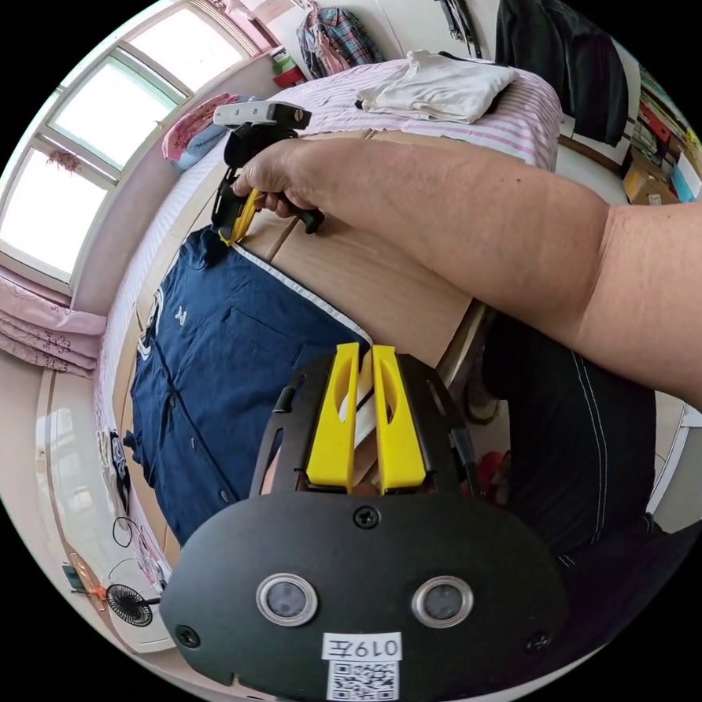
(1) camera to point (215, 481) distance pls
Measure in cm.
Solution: 27.3 centimeters
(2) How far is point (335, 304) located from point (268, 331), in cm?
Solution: 9.4 centimeters
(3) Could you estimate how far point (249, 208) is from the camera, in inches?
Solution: 10.8 inches
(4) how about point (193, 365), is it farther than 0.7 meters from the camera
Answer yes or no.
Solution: no
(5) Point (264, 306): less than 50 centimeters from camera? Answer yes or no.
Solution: yes
